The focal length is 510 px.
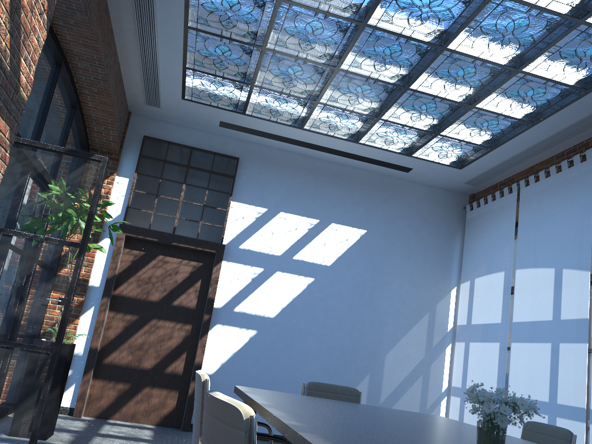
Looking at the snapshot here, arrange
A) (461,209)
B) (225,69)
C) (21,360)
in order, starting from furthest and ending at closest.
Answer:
(461,209)
(225,69)
(21,360)

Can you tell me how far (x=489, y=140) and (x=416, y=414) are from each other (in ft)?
12.0

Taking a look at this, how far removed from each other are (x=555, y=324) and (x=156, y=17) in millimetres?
5165

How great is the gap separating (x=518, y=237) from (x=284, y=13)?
403 centimetres

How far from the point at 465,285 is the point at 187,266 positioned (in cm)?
399

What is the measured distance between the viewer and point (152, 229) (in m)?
6.80

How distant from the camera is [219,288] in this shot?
691 cm

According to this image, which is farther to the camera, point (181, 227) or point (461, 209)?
point (461, 209)

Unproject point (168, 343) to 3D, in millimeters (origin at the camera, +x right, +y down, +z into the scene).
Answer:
(-1663, 1313, 6684)

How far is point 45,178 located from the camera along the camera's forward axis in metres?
4.15

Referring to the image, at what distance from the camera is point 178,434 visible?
6.14m

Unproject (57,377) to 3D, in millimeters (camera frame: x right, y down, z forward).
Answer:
(-2256, 1275, 4847)

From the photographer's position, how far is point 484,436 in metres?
2.15

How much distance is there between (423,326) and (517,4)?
15.3ft

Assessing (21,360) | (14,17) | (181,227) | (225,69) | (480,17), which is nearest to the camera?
(14,17)

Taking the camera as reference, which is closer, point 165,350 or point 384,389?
point 165,350

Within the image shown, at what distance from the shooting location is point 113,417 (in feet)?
20.9

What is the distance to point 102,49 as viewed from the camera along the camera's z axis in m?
4.91

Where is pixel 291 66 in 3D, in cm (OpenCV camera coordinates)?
(-5, -183, 534)

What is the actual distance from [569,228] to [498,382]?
81.1 inches

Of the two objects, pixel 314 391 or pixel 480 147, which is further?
pixel 480 147

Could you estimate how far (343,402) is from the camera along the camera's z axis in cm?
417

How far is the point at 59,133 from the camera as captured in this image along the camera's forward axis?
5.65m
